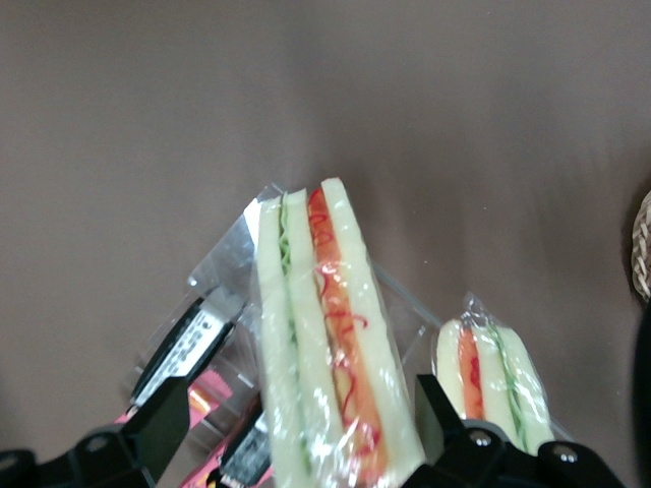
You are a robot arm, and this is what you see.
From the sandwich at pixel (330, 351), how far is the spot at (436, 270)? Measure in millimetres. Number only. 250
How far away from the viewer does the spot at (82, 80) sit? Measure in millimetres. Number only. 352
